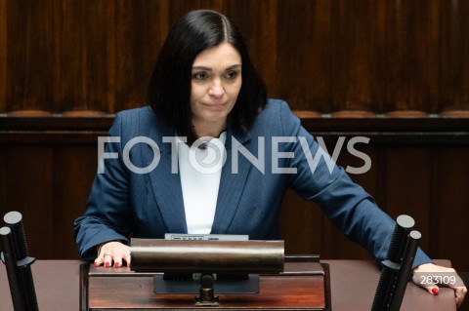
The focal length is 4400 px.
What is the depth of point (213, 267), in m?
9.024
